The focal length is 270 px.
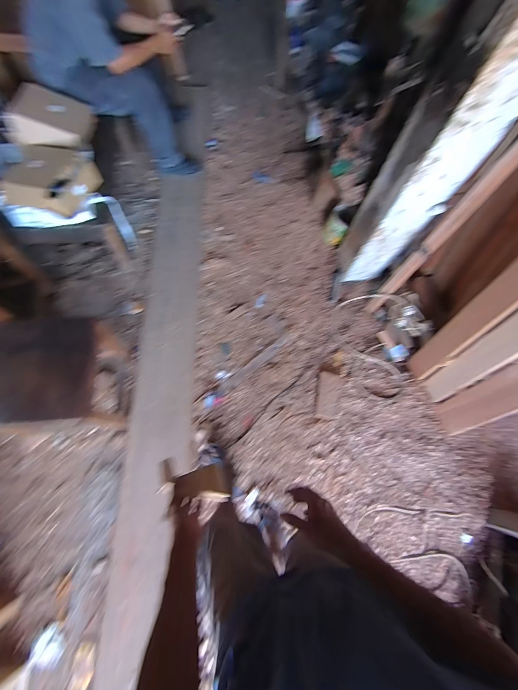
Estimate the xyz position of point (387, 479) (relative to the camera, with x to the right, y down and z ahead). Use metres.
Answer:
(0.592, 0.619, 1.248)

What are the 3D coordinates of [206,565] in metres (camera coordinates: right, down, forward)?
(-0.134, 0.558, 0.687)

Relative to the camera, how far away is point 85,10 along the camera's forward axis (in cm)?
114.6

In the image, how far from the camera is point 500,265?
1224 millimetres

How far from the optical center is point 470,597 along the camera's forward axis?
1161 mm

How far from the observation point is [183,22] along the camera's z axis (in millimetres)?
1517

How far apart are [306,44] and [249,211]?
0.992m

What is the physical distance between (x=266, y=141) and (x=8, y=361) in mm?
2133

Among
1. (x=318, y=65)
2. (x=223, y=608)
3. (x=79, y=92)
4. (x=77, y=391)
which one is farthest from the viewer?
(x=318, y=65)

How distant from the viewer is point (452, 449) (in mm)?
1278

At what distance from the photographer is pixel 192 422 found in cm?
131.4

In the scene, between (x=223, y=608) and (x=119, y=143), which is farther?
(x=119, y=143)

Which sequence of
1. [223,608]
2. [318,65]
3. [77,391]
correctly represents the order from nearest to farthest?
[223,608]
[77,391]
[318,65]

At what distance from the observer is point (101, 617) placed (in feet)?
3.518

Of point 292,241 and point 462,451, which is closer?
point 462,451

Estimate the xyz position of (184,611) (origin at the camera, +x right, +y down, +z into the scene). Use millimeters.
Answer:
(-117, 418, 424)

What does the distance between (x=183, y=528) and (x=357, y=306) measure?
1420 millimetres

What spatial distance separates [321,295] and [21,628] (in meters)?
1.992

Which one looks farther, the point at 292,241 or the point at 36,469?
the point at 292,241

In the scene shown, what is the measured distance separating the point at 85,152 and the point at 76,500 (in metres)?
1.585

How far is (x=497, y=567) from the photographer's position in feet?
3.681

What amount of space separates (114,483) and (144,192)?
6.026ft

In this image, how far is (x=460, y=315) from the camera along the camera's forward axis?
112.7 centimetres
